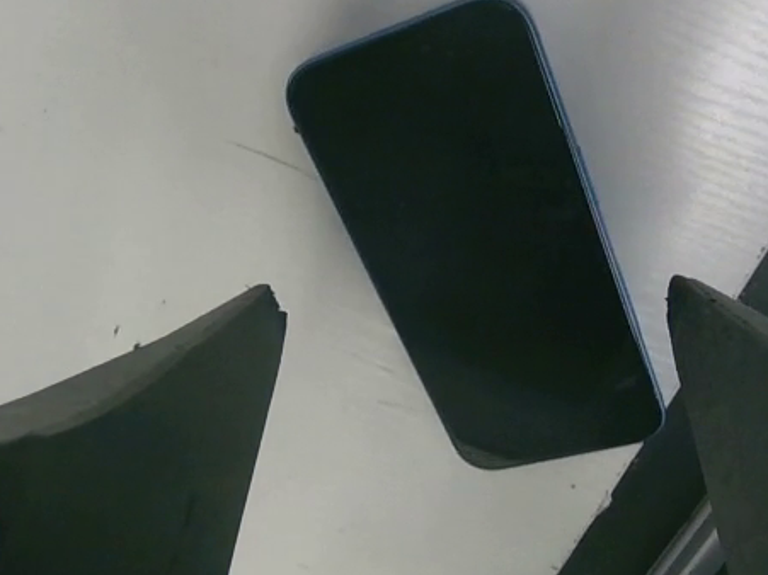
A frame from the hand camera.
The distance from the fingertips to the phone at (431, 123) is 5 cm.
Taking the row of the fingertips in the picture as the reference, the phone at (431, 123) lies above it.
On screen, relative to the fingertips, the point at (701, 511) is lower.
